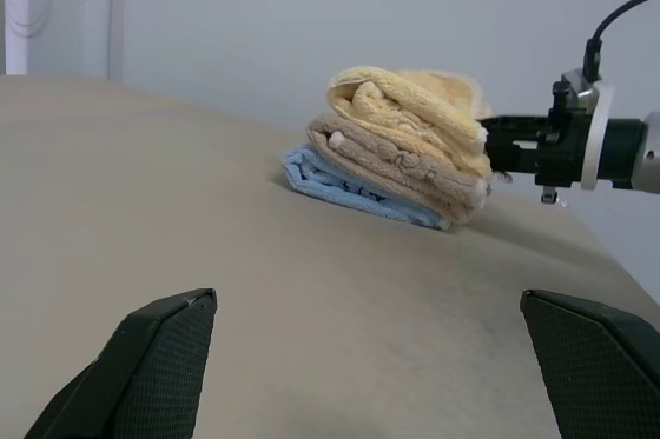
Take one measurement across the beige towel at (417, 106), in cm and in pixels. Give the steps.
Physical span ≈ 12.4 cm
Edges: (335, 76), (485, 132)
Span in pixels = √((485 - 335)² + (132 - 76)²) = 160 px
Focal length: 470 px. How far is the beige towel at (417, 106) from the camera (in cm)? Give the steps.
Distance from the camera = focal length × physical span / span in pixels = 470 × 12.4 / 160 = 36.4 cm
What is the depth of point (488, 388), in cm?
19.8
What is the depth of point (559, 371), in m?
0.089
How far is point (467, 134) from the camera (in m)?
0.349
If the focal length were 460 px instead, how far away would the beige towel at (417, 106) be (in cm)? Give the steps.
Distance from the camera = focal length × physical span / span in pixels = 460 × 12.4 / 160 = 35.6 cm
